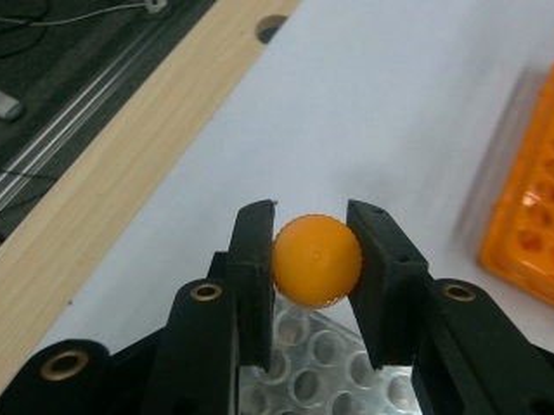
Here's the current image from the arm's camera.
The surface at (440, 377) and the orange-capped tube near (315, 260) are 0.032 m apart.
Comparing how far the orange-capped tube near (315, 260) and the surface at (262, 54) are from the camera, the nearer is the orange-capped tube near (315, 260).
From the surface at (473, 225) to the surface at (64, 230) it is 0.360 m.
